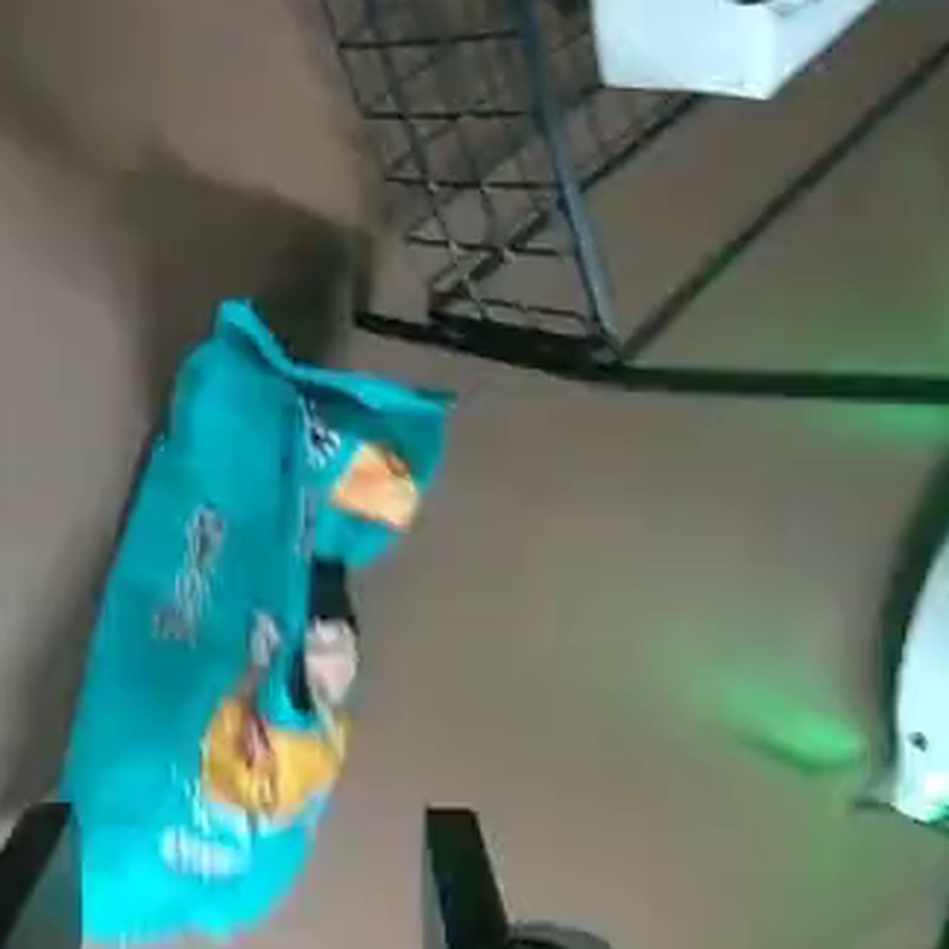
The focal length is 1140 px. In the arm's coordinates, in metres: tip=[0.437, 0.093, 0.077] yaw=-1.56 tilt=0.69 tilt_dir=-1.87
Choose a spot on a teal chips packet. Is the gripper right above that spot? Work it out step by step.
Teal chips packet: at (241, 628)
Spot straight below the gripper: (35, 658)
Error right in the image ≈ 0.024 m
Error up in the image ≈ 0.012 m
Image right, in the arm's axes = (cos(yaw), sin(yaw)) = (cos(-1.56), sin(-1.56)) = (0.011, -1.000)
Image up, in the arm's axes = (-sin(yaw), cos(yaw)) = (1.000, 0.011)
Move = error right × image right + error up × image up = 0.024 × (0.011, -1.000) + 0.012 × (1.000, 0.011) = (0.012, -0.024) m
Target = tip + move = (0.437, 0.093) + (0.012, -0.024) = (0.449, 0.069) m
Length of the move = √(0.012² + (-0.024)²) = 0.027 m
Lined up (within 0.02 m)? 0.027 ≥ 0.02, so no
